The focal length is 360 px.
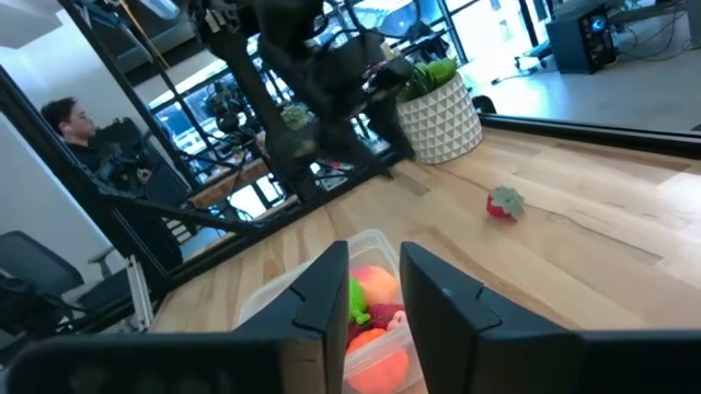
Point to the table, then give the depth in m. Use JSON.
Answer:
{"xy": [438, 241], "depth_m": 0.434}

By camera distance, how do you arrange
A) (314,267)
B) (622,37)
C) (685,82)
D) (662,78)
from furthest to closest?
(622,37)
(662,78)
(685,82)
(314,267)

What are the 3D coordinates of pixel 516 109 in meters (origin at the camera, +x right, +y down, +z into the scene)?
(1.431, -0.739, 3.047)

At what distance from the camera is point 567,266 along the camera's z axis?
1.009 ft

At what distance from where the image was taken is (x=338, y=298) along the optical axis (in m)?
0.07

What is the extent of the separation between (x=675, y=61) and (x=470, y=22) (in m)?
1.96

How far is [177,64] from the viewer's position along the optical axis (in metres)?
3.33

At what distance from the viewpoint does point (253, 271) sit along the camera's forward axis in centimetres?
62.4

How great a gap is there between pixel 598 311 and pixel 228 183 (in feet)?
4.08

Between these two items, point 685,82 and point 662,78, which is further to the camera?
point 662,78

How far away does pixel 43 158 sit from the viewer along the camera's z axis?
60.4 centimetres

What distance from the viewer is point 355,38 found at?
321 millimetres

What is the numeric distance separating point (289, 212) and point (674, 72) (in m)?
2.82

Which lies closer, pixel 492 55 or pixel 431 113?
pixel 431 113

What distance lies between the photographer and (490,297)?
0.232 feet

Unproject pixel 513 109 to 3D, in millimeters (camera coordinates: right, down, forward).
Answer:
(1423, -749, 3091)

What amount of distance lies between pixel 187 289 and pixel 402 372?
56.5 centimetres

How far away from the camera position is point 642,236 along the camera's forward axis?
29.6 cm
